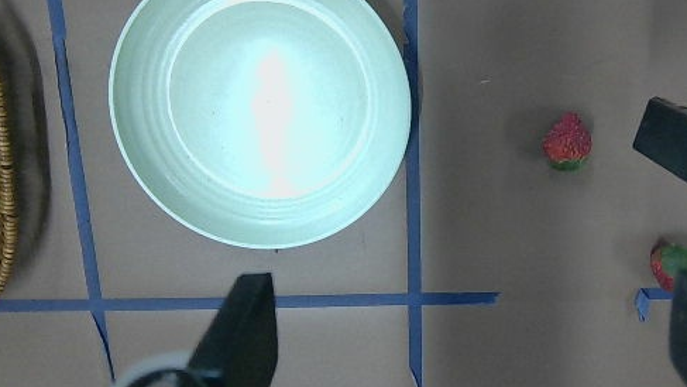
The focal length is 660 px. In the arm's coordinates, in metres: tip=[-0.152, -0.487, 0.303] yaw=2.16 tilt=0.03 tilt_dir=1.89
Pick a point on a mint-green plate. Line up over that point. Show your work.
Mint-green plate: at (261, 93)
Going straight down, the gripper lands at: (440, 90)
Offset right in the picture: about -0.121 m
Offset up in the picture: about 0.002 m
Picture right, in the arm's axes = (cos(yaw), sin(yaw)) = (cos(2.16), sin(2.16)) = (-0.556, 0.831)
Picture up, in the arm's axes = (-sin(yaw), cos(yaw)) = (-0.831, -0.556)
Move = offset right * picture right + offset up * picture up = -0.121 * (-0.556, 0.831) + 0.002 * (-0.831, -0.556) = (0.066, -0.102) m
New position = tip + move = (-0.152, -0.487) + (0.066, -0.102) = (-0.086, -0.589) m
Length of the move = sqrt(0.066^2 + (-0.102)^2) = 0.121 m
Lined up before moving (within 0.02 m)? 0.121 >= 0.02, so no
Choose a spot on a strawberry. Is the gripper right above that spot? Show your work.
Strawberry: at (569, 140)
Going straight down, the gripper lands at: (440, 90)
Offset right in the picture: about 0.086 m
Offset up in the picture: about -0.032 m
Picture right, in the arm's axes = (cos(yaw), sin(yaw)) = (cos(2.16), sin(2.16)) = (-0.556, 0.831)
Picture up, in the arm's axes = (-sin(yaw), cos(yaw)) = (-0.831, -0.556)
Move = offset right * picture right + offset up * picture up = 0.086 * (-0.556, 0.831) + (-0.032) * (-0.831, -0.556) = (-0.021, 0.089) m
New position = tip + move = (-0.152, -0.487) + (-0.021, 0.089) = (-0.173, -0.398) m
Length of the move = sqrt((-0.021)^2 + 0.089^2) = 0.091 m
Lined up (within 0.02 m)? 0.091 >= 0.02, so no
